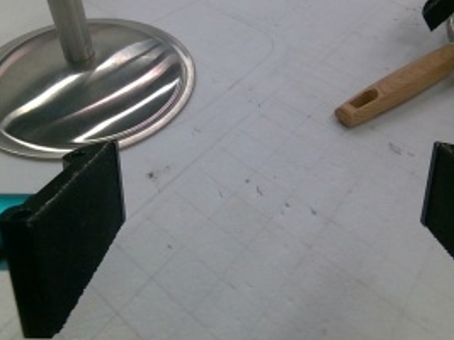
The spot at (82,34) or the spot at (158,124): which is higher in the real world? The spot at (82,34).
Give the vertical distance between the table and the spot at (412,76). 16 millimeters.
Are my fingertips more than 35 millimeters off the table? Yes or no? Yes.
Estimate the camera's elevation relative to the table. 162 millimeters.
